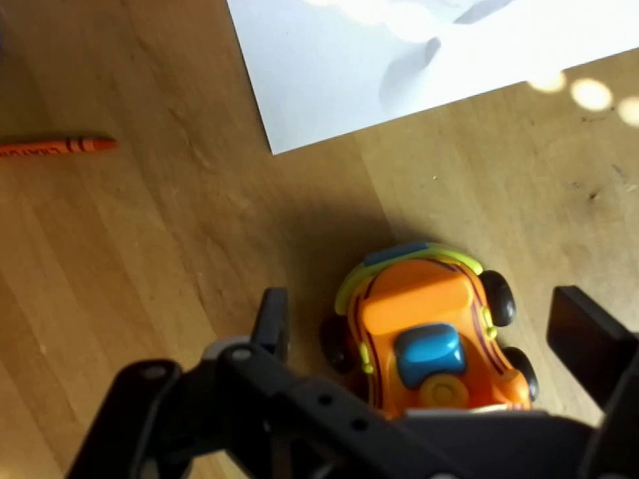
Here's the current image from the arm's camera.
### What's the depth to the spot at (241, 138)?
0.258 m

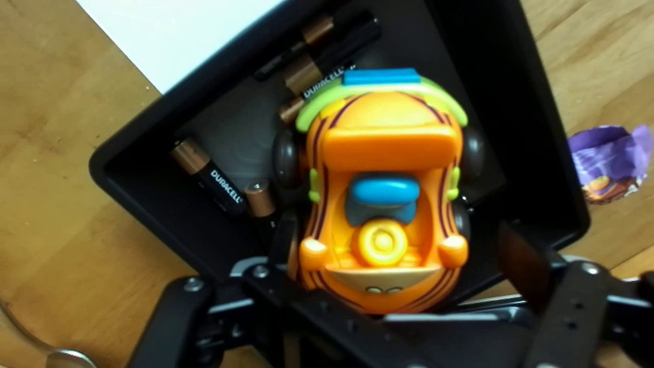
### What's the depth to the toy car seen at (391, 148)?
0.132 m

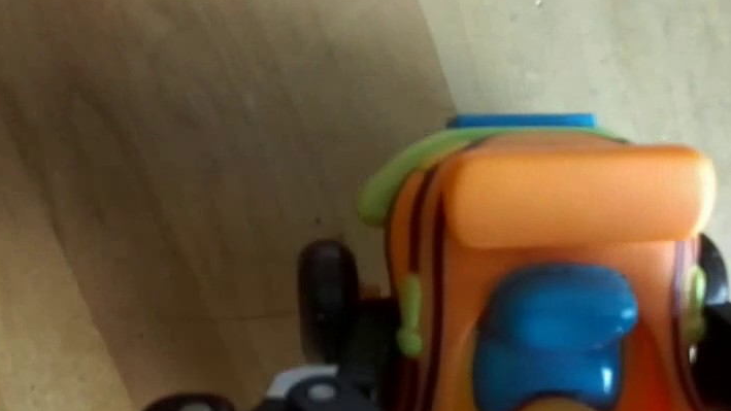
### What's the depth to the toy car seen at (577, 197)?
0.126 m

